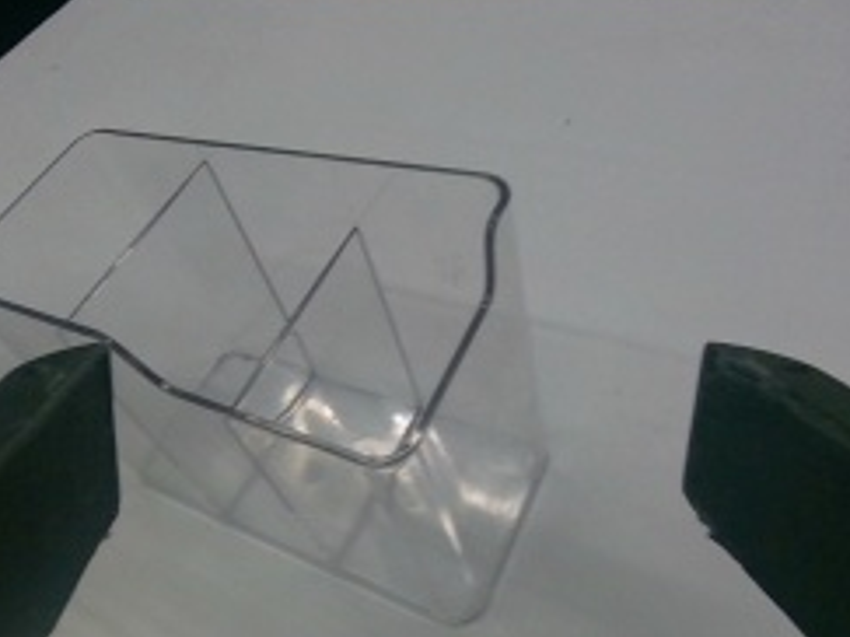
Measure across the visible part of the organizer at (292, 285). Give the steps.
Physical size ≈ 15.4 cm
Opposite edges: (18, 197), (541, 432)
Size in pixels = sqrt((541 - 18)^2 + (432 - 197)^2) = 573 px
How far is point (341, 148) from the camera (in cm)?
35.2
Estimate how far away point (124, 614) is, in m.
0.233
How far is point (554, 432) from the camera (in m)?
0.227
